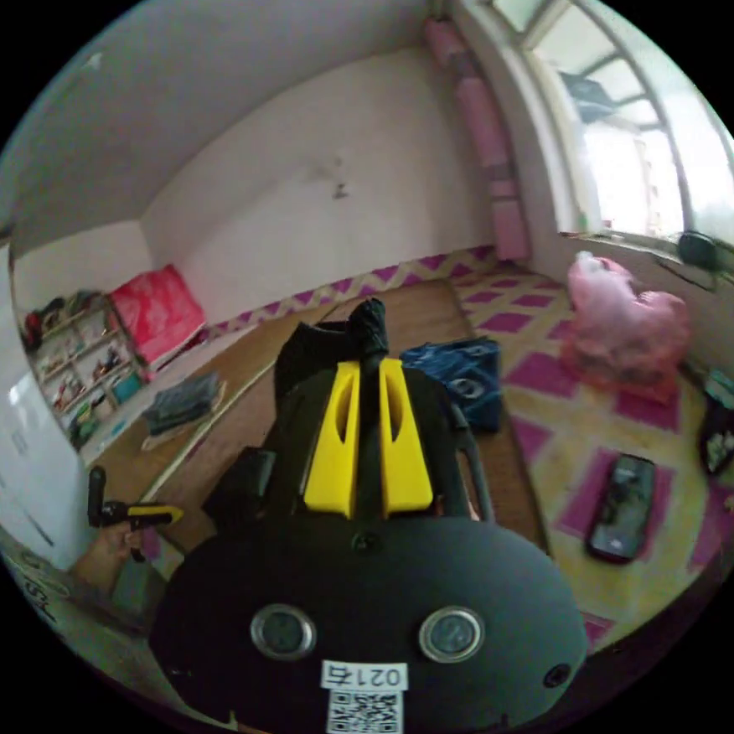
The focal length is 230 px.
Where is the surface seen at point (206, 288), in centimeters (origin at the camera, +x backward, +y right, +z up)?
(-252.3, -206.5, 98.3)

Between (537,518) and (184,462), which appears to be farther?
(184,462)

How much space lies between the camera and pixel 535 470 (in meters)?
0.407

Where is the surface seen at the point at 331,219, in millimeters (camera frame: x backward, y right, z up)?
(-1962, -339, 1393)

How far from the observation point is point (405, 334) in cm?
118.2

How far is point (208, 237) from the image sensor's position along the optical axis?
217.7 centimetres

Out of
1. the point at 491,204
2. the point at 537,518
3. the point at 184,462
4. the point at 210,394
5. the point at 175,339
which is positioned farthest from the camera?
the point at 175,339

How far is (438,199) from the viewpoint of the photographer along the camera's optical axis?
169.6 cm

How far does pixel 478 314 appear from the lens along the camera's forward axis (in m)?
1.154

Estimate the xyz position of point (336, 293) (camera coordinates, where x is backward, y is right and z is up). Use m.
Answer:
(-2.321, -0.311, 0.741)

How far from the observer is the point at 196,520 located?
0.483 metres

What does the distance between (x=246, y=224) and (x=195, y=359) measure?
1.560 metres

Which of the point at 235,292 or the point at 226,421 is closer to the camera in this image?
the point at 226,421

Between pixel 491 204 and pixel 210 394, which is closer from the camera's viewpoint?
pixel 210 394

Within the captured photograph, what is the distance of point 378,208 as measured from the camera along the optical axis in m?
1.843

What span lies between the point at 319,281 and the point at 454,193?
61.03 inches

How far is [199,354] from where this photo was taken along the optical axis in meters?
2.286

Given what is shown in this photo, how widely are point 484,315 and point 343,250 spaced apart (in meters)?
1.540

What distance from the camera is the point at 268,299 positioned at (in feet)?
8.149

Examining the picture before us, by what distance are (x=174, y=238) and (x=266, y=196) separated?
154.0 cm

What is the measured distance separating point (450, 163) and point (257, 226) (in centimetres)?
199.1

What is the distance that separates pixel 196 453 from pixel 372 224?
2147 mm

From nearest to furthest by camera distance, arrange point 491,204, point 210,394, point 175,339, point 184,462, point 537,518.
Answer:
point 537,518
point 184,462
point 210,394
point 491,204
point 175,339
